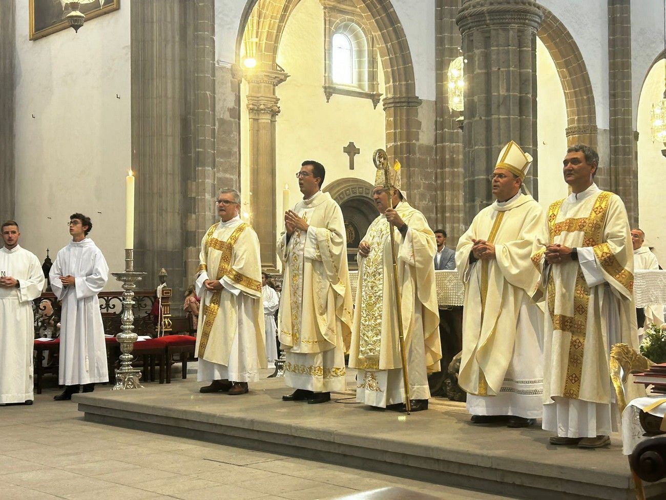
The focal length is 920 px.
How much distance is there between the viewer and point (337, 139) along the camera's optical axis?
72.6 ft

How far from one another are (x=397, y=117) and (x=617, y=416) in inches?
500

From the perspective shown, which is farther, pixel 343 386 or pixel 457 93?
pixel 457 93

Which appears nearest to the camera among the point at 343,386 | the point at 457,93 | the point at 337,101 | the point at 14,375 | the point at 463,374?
the point at 463,374

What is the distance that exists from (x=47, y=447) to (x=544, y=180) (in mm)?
16564

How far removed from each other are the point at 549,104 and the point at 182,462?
16621 mm

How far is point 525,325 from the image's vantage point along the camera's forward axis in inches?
222

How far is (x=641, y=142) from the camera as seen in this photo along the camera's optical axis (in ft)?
69.8

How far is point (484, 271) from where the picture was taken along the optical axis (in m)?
5.79

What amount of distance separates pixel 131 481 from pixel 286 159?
53.6ft

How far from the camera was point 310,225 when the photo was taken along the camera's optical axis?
711 centimetres

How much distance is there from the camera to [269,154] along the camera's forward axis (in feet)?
64.8

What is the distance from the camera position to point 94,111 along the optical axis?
14.2 metres

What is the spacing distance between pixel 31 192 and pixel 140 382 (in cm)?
698

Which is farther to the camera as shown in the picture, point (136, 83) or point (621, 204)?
point (136, 83)

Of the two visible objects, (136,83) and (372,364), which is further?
(136,83)

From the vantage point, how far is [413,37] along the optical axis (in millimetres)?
17328

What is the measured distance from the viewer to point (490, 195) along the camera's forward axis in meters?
8.81

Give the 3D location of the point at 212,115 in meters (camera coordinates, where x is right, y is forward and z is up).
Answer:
(-1.75, 13.28, 1.95)

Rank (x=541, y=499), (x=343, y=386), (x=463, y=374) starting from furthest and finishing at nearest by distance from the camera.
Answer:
1. (x=343, y=386)
2. (x=463, y=374)
3. (x=541, y=499)

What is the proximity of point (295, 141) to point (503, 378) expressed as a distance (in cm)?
1624

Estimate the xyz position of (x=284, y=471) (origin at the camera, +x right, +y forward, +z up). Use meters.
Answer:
(-0.28, 5.34, -1.29)

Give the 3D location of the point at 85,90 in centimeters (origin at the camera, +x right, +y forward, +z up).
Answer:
(-392, 1452, 252)
